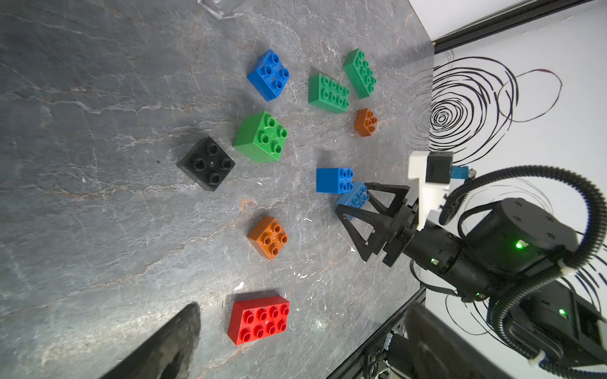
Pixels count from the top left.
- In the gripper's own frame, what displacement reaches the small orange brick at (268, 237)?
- Left 3.4 cm, down 5.2 cm and forward 11.5 cm.
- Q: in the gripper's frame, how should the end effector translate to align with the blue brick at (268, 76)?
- Left 3.3 cm and up 8.8 cm.
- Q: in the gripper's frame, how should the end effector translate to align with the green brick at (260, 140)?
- Left 3.6 cm and up 4.2 cm.
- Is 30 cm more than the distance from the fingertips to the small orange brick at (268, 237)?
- Yes.
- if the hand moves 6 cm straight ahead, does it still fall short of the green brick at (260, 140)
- Yes.
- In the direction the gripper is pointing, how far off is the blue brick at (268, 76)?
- 17.8 cm.
